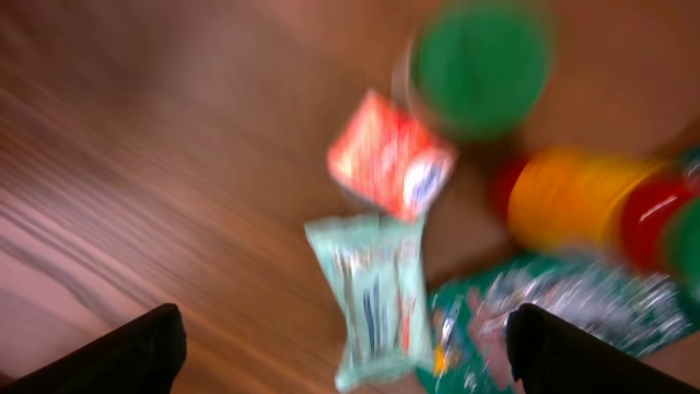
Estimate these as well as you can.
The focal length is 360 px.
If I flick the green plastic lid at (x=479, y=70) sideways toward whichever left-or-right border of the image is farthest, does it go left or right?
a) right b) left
b

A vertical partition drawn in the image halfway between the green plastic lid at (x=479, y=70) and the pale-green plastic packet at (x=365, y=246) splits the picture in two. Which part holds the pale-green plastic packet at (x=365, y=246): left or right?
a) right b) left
b

